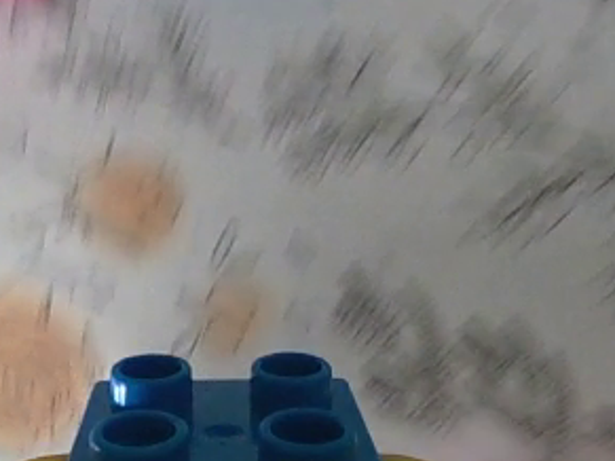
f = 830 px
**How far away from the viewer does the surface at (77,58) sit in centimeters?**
14.3 cm

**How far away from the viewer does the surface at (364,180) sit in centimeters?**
14.7 cm

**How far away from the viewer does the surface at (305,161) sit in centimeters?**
14.6 cm

